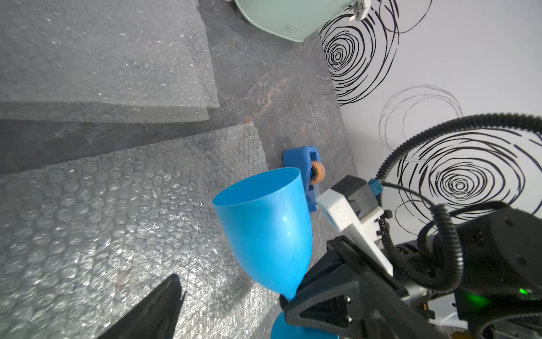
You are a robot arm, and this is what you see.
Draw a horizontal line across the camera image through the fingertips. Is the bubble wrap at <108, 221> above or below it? Above
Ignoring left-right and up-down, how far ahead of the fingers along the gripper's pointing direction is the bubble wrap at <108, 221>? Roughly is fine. 7 centimetres
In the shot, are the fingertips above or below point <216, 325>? Above
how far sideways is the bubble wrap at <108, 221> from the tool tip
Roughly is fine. Left by 14 centimetres
